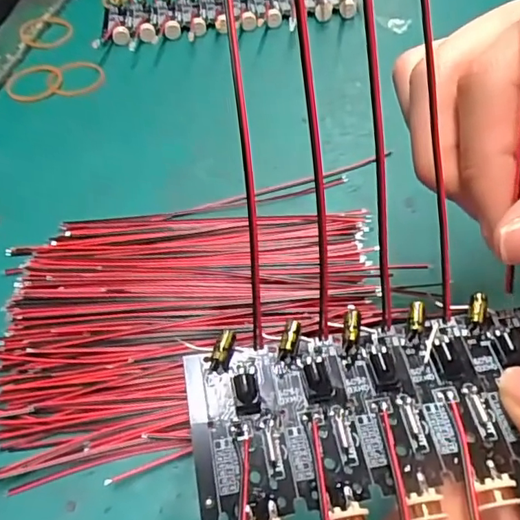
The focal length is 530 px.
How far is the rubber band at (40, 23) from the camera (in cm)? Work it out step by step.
Endpoints: (18, 32), (73, 32)
Physical size ≈ 3.5 cm
Apparent size = 73 - 18 = 55 px
Distance = focal length × physical size / apparent size = 530 × 3.5 / 55 = 33.7 cm
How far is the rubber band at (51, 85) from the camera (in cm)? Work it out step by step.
Endpoints: (6, 92), (62, 73)
Physical size ≈ 3.4 cm
Apparent size = √((62 - 6)² + (92 - 73)²) = 59 px
Distance = focal length × physical size / apparent size = 530 × 3.4 / 59 = 30.5 cm
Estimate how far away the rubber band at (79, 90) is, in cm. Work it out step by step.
Endpoints: (61, 75), (105, 75)
Physical size ≈ 2.5 cm
Apparent size = 105 - 61 = 44 px
Distance = focal length × physical size / apparent size = 530 × 2.5 / 44 = 30.1 cm
